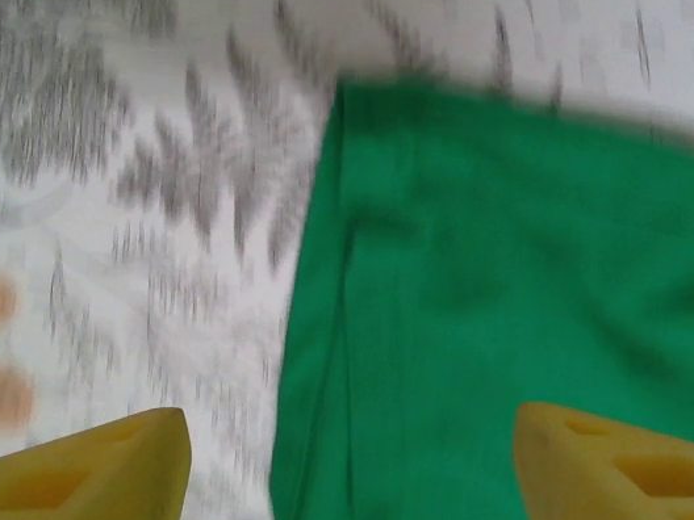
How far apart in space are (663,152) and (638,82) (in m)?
0.03

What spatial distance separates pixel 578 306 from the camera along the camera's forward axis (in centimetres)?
17.7

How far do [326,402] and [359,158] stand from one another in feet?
0.29

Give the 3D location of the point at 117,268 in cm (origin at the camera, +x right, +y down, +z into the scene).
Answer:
(-8.4, 0.3, 18.6)

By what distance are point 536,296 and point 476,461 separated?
0.216 feet

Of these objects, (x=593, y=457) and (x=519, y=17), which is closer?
(x=593, y=457)

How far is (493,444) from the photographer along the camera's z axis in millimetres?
189

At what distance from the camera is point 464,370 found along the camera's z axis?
7.26 inches

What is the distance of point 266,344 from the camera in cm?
18.9

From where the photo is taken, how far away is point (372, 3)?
16.5cm

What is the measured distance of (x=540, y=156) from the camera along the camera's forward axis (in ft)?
0.56

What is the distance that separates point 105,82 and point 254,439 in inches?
5.53

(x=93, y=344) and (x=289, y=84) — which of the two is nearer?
(x=289, y=84)

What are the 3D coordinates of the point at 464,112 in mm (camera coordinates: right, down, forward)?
(39, -49, 169)

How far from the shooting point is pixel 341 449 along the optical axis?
193mm

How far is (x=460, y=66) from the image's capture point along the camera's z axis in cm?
16.7

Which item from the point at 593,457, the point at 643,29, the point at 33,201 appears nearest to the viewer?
the point at 593,457

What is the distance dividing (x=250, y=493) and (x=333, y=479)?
0.03 meters

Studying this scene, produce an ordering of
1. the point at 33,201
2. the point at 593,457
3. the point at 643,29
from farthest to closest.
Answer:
the point at 33,201
the point at 643,29
the point at 593,457

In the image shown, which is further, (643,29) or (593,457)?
(643,29)

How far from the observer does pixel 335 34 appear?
0.17 meters

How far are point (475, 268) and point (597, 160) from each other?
54 millimetres

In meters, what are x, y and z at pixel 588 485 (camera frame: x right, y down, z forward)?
(0.032, 0.030, 0.068)
